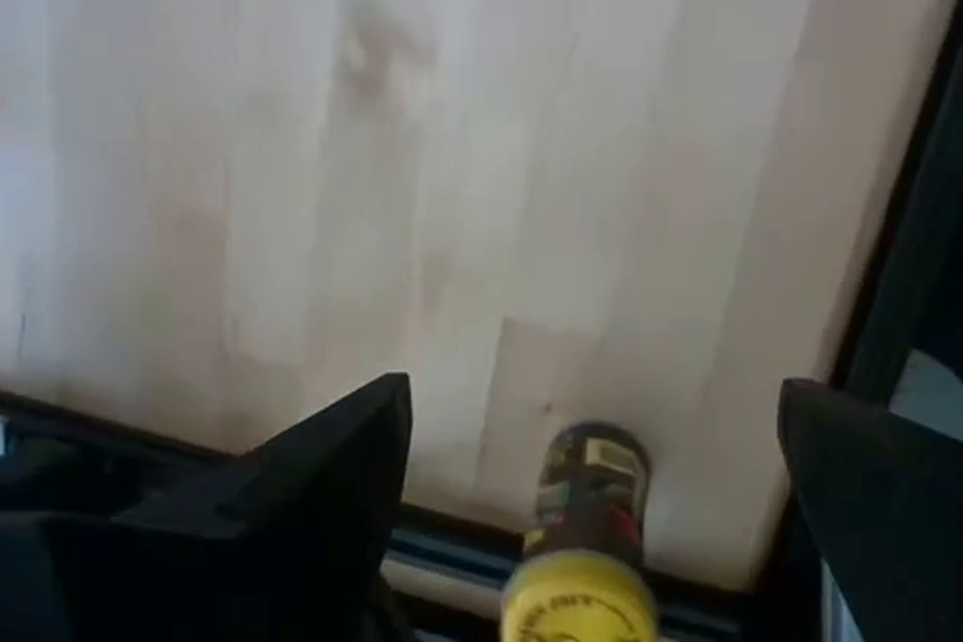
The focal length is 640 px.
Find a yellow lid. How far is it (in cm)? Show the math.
Pixel: (576, 594)
Opposite edges: (505, 596), (650, 596)
Size in pixels = 650 - 505 = 145 px
True size ~ 4.6 cm
Distance = focal length * true size / size in pixels = 640 * 4.6 / 145 = 20.3 cm
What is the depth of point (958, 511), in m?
0.067
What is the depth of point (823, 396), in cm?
9.5
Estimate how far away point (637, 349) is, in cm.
28.9
